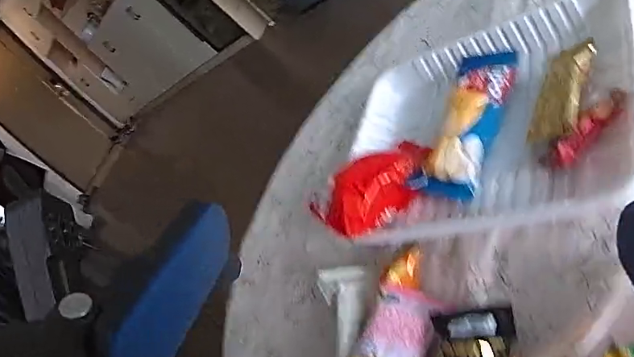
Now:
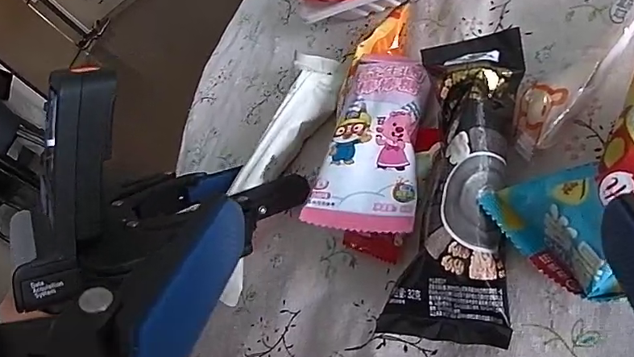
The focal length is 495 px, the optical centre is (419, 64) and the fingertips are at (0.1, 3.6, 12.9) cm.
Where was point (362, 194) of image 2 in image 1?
out of view
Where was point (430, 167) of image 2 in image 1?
out of view
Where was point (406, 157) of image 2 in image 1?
out of view
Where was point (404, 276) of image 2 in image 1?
out of view
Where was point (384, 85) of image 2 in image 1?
[394, 333]
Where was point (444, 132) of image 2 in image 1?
out of view
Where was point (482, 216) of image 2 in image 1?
out of view
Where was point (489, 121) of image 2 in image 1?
out of view
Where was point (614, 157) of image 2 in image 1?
out of view
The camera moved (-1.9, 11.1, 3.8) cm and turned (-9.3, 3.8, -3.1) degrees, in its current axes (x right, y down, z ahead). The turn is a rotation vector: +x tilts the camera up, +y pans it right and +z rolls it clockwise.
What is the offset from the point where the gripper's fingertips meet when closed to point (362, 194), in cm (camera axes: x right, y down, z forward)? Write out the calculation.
Match in image 1: out of view, so can't triangulate
Depth by eye ~ 20.9 cm
Right of the camera ~ -2.5 cm
Down from the camera ~ 5.7 cm
Offset = (right, down, depth) - fingertips = (-2.5, 5.7, 20.9) - (0.1, 3.6, 12.9) = (-2.6, 2.1, 8.0) cm
Between the fingers? no
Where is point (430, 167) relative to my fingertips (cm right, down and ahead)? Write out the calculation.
Match in image 1: out of view, so can't triangulate
Depth by eye ~ 22.5 cm
Right of the camera = (x - centre x) * depth / focal length = (430 - 419) * 22.5 / 495 = 0.5 cm
Down from the camera = (y - centre y) * depth / focal length = (167 - 64) * 22.5 / 495 = 4.7 cm
Offset = (right, down, depth) - fingertips = (0.5, 4.7, 22.5) - (0.1, 3.6, 12.9) = (0.4, 1.1, 9.6) cm
Between the fingers? no
